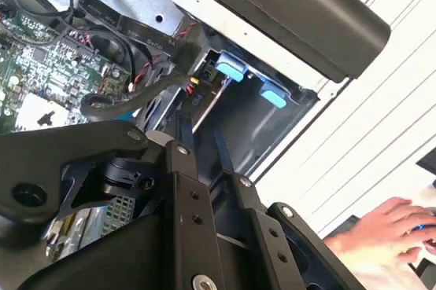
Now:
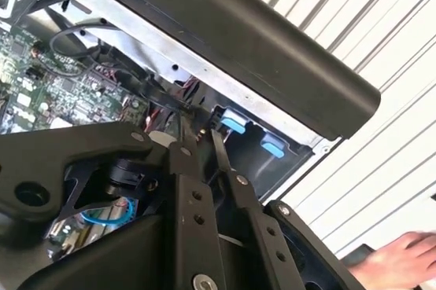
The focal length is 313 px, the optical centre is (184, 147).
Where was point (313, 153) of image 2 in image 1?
[318, 99]
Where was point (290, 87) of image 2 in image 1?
[293, 20]
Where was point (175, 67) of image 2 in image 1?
[160, 18]
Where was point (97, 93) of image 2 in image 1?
[73, 63]
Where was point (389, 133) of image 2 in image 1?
[380, 95]
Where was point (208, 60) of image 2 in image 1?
out of view
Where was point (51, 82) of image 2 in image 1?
[20, 53]
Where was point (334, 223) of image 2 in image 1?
[325, 193]
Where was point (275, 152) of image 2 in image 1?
[276, 101]
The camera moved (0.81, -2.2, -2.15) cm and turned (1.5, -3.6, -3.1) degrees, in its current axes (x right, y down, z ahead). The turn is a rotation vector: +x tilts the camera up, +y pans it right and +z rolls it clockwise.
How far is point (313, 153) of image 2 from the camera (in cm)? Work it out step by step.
Same point in image 1: (318, 99)
Lens distortion: small
With the camera's turn undone = (318, 99) rotated by (-1.5, 3.6, 3.1) degrees = (344, 114)
Parallax in y = 114 − 153 = -39 px
Pixels from centre = 114 − 147 = -33 px
Depth = (focal length × move down − pixels from centre × move ahead) ÷ parallax = (313 × (-2.2) − (-33) × (-2.15)) ÷ (-39) = (-688.6 − 70.95) ÷ (-39) = -759.55 ÷ (-39) = 19.5 cm
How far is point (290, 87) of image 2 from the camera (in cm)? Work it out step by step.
Same point in image 1: (293, 20)
Lens distortion: small
With the camera's turn undone = (293, 20) rotated by (-1.5, 3.6, 3.1) degrees = (321, 33)
Parallax in y = 33 − 87 = -54 px
Pixels from centre = 33 − 147 = -114 px
Depth = (focal length × move down − pixels from centre × move ahead) ÷ parallax = (313 × (-2.2) − (-114) × (-2.15)) ÷ (-54) = (-688.6 − 245.1) ÷ (-54) = -933.7 ÷ (-54) = 17.3 cm
